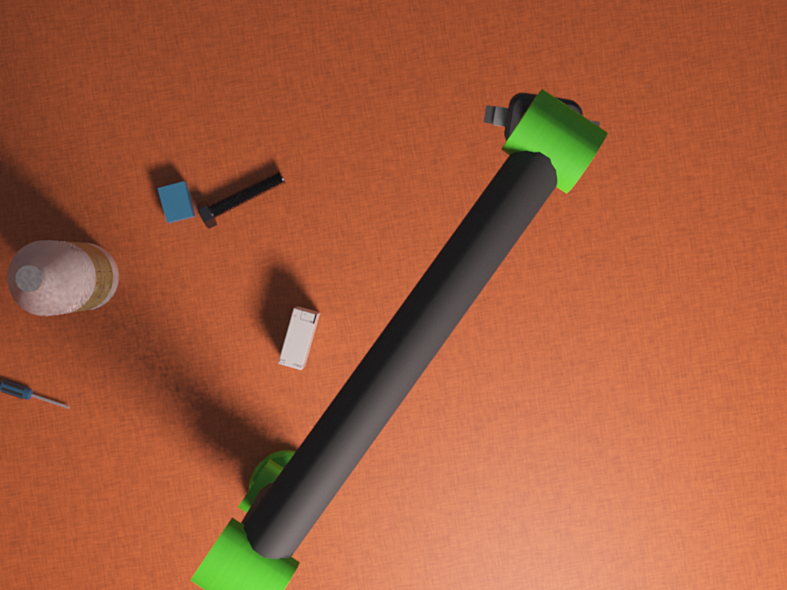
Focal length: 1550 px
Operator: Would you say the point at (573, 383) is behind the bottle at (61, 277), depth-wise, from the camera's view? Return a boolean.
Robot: true
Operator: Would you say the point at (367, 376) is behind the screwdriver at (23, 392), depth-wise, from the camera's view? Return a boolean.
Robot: false
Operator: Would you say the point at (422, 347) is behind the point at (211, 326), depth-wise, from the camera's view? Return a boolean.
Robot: false
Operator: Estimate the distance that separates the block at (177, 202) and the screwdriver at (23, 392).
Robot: Roughly 0.3 meters.
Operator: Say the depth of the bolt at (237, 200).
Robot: Approximately 2.0 meters.
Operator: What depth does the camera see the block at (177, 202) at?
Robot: Around 2.0 meters.
